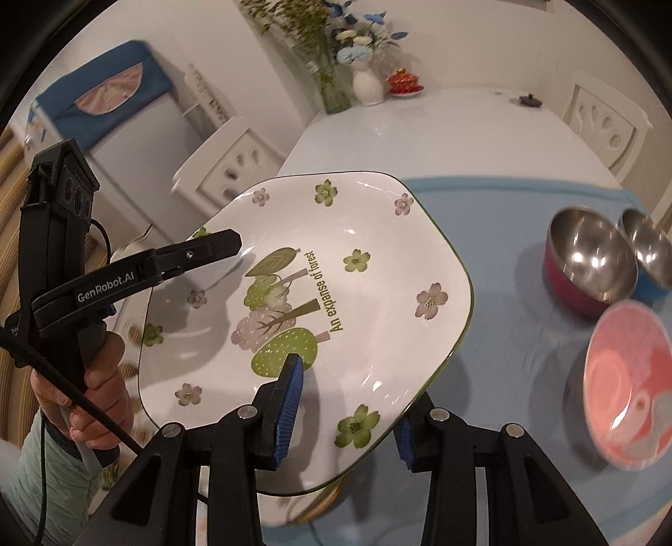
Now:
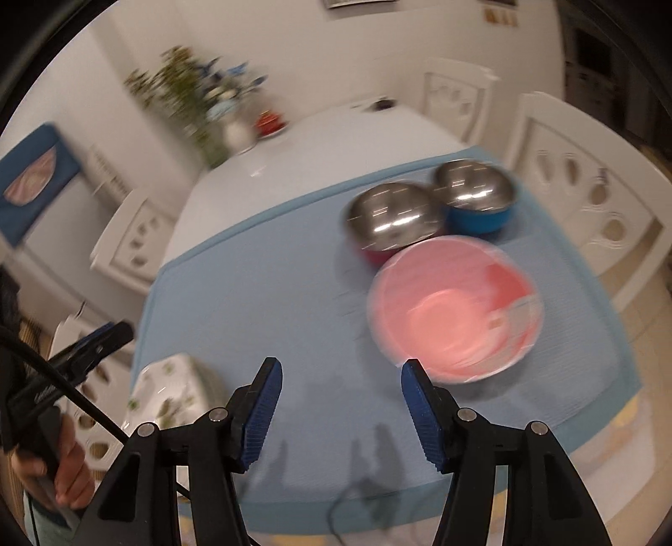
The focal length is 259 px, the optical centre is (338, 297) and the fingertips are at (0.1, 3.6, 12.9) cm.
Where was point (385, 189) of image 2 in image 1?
[588, 217]
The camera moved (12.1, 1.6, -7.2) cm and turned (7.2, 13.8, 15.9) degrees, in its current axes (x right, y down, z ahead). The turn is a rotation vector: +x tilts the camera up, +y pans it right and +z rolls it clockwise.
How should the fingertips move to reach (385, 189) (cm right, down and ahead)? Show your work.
Same point in image 1: (588, 217)
Lens distortion: too large to triangulate
Depth ≈ 31.5 cm
Right of the camera ≈ 6.2 cm
Down from the camera ≈ -14.2 cm
Offset = (right, down, depth) − fingertips = (6.2, -14.2, 31.5) − (0.1, 3.6, 12.9) = (6.1, -17.8, 18.6) cm
Is that point where the fingertips would close? no
